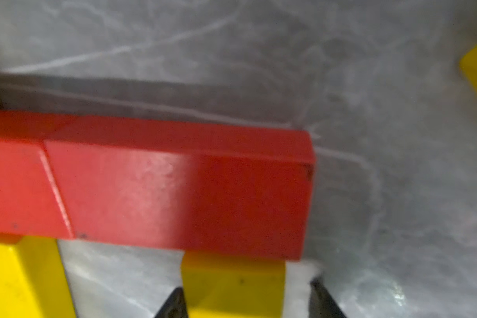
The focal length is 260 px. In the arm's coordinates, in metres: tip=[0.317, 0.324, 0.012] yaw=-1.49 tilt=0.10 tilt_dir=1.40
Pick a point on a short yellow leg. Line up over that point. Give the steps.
Short yellow leg: at (236, 313)
Going straight down, the gripper lands at: (238, 304)
Gap right in the picture ≈ 0.000 m
Gap up in the picture ≈ 0.010 m (measured in the arm's xy plane; from this camera angle, the point appears below the landing spot)
Picture right, in the arm's axes = (cos(yaw), sin(yaw)) = (cos(-1.49), sin(-1.49)) = (0.081, -0.997)
Picture up, in the arm's axes = (-sin(yaw), cos(yaw)) = (0.997, 0.081)
Move = gap right × picture right + gap up × picture up = 0.000 × (0.081, -0.997) + 0.010 × (0.997, 0.081) = (0.010, 0.001) m
New position = tip + move = (0.317, 0.324) + (0.010, 0.001) = (0.327, 0.325) m
Length of the move = √(0.010² + 0.001²) = 0.010 m
Lined up before moving (within 0.02 m)? 0.010 < 0.02, so yes
